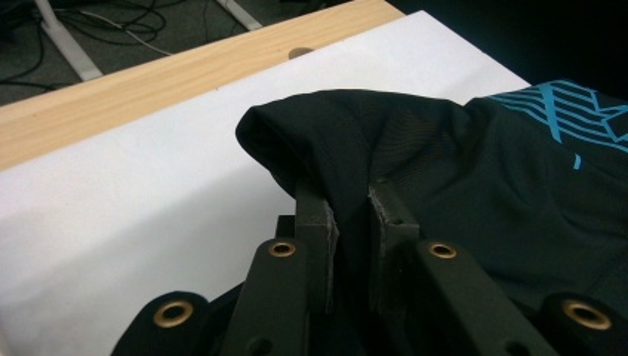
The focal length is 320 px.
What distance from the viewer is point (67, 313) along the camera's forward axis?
20.8 cm

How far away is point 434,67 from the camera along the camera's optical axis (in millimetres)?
455

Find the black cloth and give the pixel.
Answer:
(413, 155)

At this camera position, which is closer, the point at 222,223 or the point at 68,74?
the point at 222,223

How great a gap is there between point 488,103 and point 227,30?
158.3 cm

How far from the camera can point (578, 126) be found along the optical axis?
5.94 inches

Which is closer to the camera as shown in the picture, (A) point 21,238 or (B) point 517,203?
(B) point 517,203

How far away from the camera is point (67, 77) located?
117.1 centimetres

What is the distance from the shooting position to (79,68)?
1.162 metres

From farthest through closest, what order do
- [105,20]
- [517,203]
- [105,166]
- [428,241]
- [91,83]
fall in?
1. [105,20]
2. [91,83]
3. [105,166]
4. [517,203]
5. [428,241]

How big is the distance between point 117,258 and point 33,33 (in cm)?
154.1

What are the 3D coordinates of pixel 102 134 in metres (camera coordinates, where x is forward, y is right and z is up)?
(0.289, -0.190, 0.039)

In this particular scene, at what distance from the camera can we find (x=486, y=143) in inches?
5.06

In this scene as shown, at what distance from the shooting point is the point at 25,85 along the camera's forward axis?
3.671 feet

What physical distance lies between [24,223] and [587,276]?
1.083 ft

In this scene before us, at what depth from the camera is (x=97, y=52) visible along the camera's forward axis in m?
1.263

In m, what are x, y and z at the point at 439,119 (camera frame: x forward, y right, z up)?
(0.129, 0.051, 0.023)

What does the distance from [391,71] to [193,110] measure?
0.260 metres
